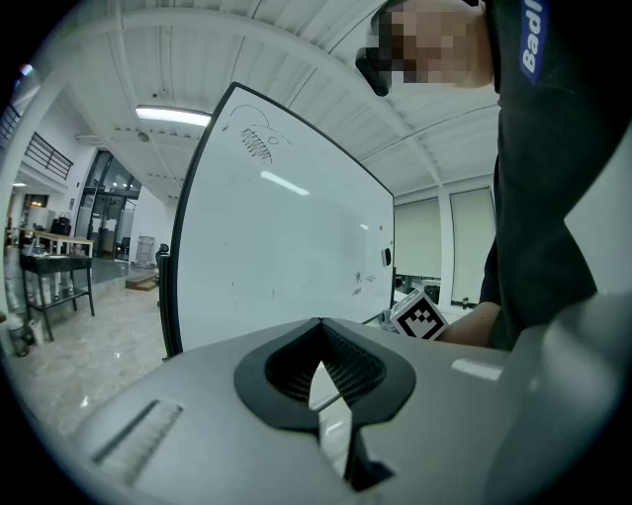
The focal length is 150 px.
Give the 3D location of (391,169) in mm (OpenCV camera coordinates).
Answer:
(1418, -1567, 2417)

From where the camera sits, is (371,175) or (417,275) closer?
(371,175)

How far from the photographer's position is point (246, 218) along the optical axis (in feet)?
1.206

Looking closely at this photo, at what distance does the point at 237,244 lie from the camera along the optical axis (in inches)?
14.01

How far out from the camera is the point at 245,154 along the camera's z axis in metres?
0.350

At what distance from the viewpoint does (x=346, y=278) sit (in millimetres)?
650

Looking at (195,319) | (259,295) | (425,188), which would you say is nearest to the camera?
(195,319)

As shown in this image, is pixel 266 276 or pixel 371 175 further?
pixel 371 175

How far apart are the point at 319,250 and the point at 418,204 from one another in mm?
3426

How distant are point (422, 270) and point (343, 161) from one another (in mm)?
3109

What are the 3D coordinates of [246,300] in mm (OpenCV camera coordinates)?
(-184, 130, 370)

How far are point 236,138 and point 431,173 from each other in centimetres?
294.4

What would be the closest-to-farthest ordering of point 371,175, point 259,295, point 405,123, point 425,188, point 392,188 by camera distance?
point 259,295, point 371,175, point 405,123, point 425,188, point 392,188

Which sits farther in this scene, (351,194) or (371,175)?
(371,175)

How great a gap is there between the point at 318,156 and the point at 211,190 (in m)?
0.421

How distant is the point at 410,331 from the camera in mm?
174

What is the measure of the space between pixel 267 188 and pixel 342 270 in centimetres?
43.0

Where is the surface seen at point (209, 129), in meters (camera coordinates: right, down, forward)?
(-0.284, -0.320, 0.275)

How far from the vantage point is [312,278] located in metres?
0.518

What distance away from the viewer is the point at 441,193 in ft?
7.636

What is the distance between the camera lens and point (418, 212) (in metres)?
2.864

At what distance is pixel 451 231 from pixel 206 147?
3.388 metres

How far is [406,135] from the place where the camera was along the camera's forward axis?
1363 mm
